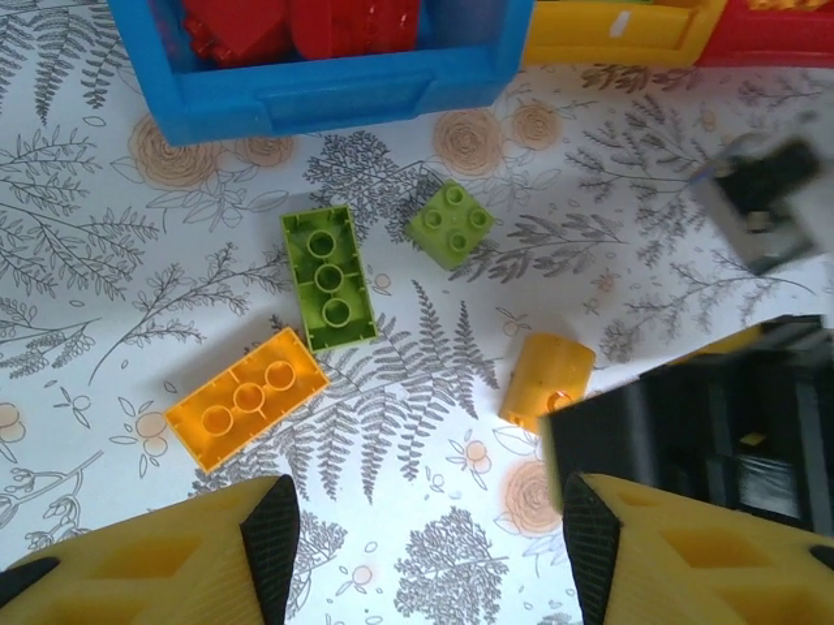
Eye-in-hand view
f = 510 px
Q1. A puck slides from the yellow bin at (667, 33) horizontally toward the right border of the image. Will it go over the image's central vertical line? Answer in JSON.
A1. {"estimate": "no"}

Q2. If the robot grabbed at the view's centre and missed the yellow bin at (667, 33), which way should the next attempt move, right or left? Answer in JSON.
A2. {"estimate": "right"}

